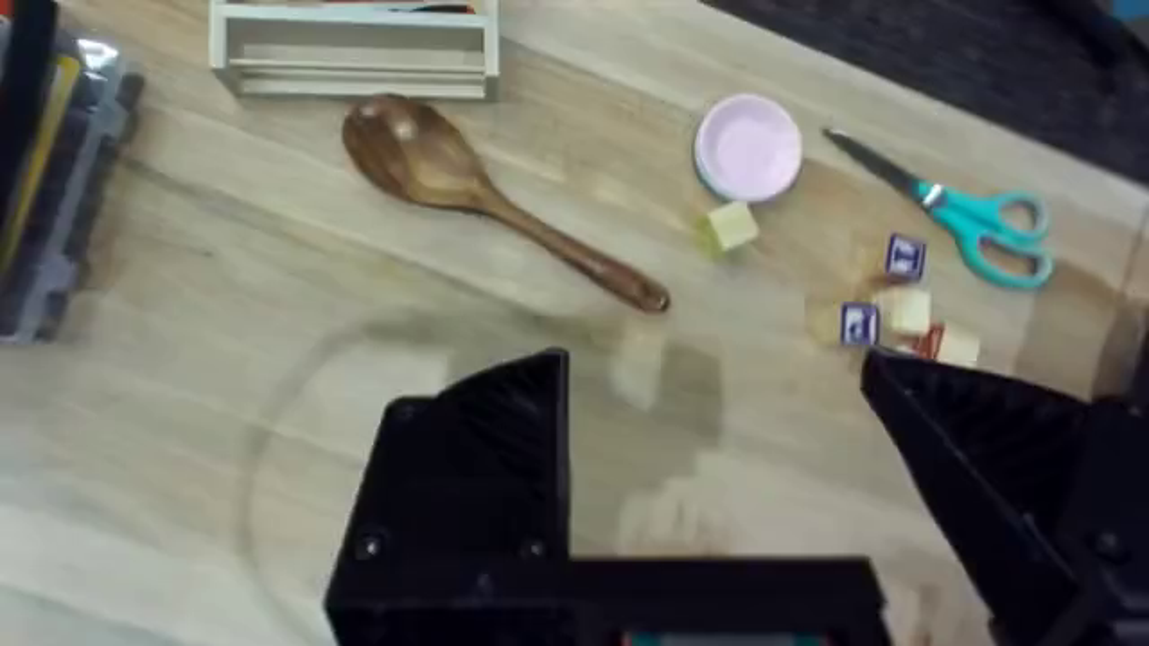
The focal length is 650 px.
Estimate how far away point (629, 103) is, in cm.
50.1
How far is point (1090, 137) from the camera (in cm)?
158.2
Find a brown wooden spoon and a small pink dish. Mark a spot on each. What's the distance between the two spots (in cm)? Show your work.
Brown wooden spoon: at (408, 149), depth ≈ 45.3 cm
Small pink dish: at (747, 142), depth ≈ 50.0 cm
Gap across the image ≈ 24.9 cm
Depth gap = 50.0 − 45.3 = 4.7 cm
Distance = √(gap across the image² + depth gap²) = √(24.9² + 4.7²) = 25.3 cm
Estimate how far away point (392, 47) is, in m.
0.461
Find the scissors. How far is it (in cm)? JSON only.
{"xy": [966, 214], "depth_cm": 51.4}
